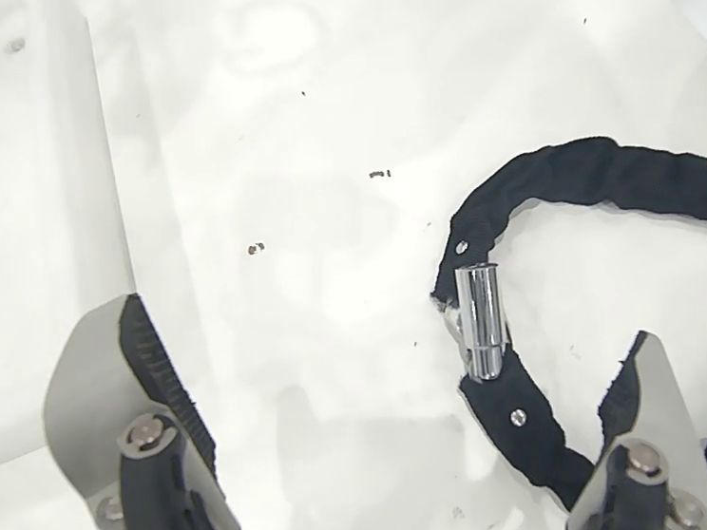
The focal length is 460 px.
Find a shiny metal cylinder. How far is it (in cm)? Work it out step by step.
Location: (482, 323)
Edges: (472, 265), (490, 379)
Span in the image = √((490 - 472)² + (379 - 265)²) = 115 px
Actual span ≈ 4.8 cm
Depth = focal length × actual span / span in the image = 460 × 4.8 / 115 = 19.2 cm
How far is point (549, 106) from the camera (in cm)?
25.3
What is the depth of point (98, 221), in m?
0.249
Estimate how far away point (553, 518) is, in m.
0.197
